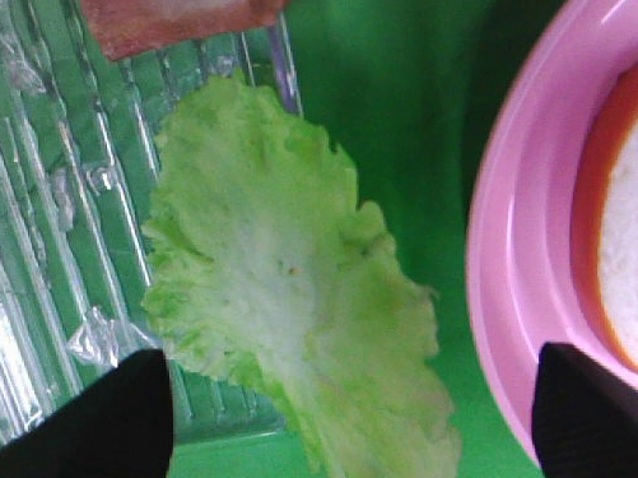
[INFO] range to the spot at pixel column 78, row 138: 0.187 metres
[INFO] the spot at pixel column 336, row 17–the spot at pixel column 423, row 330 distance: 0.098 metres
[INFO] shallower of the spot at pixel column 423, row 330 and the spot at pixel column 506, row 287: the spot at pixel column 423, row 330
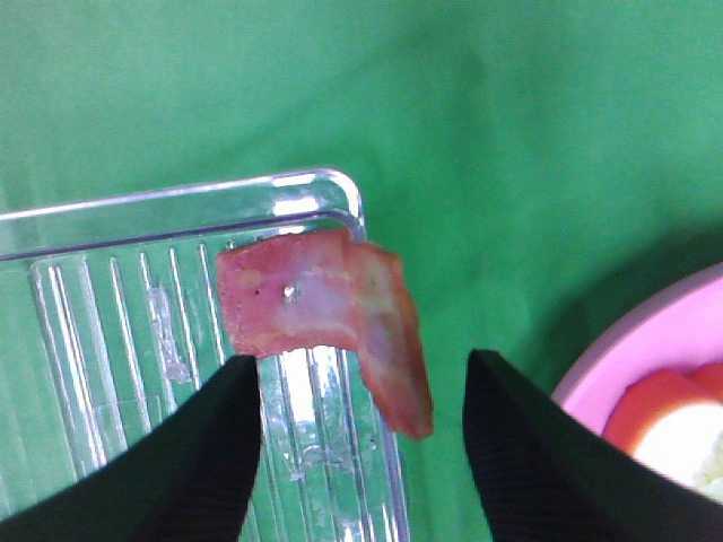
[INFO] range to the spot at pixel column 234, row 505: 0.099 metres
[INFO] the spot at pixel column 460, row 357–the spot at pixel column 289, row 47 distance: 0.127 metres
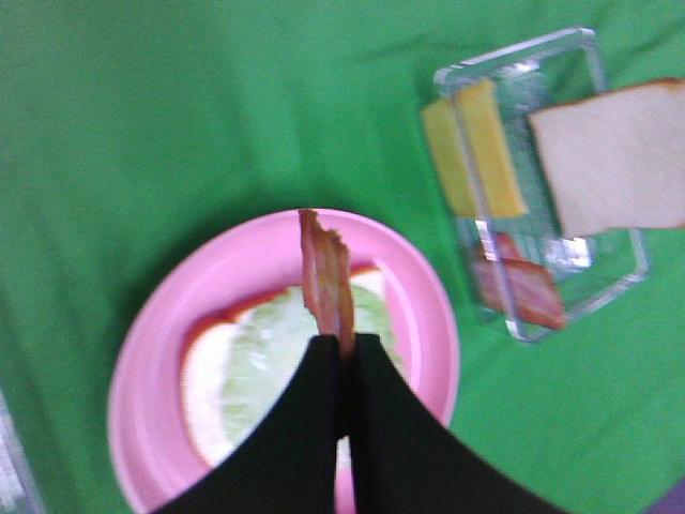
[INFO] range to the spot at pixel column 489, row 222: 0.346 metres
[INFO] the spot at pixel column 257, row 115–the spot at pixel column 263, row 223 distance: 0.076 metres
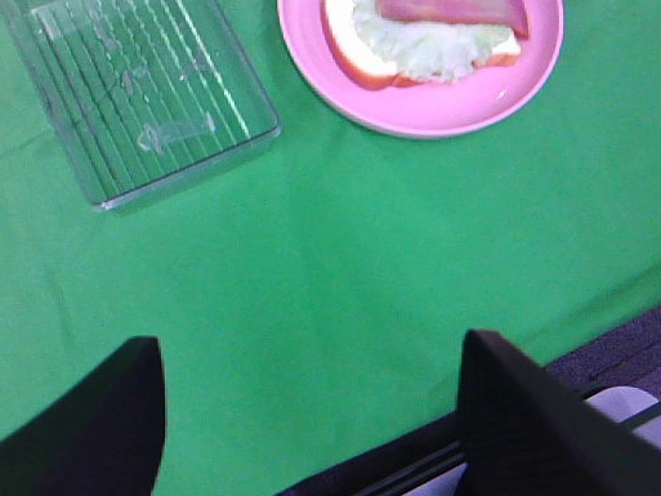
[INFO] range to the spot at pixel column 335, row 241: 0.450 metres
[INFO] the spot at pixel column 371, row 80–the spot at pixel column 494, row 437 distance: 0.384 metres
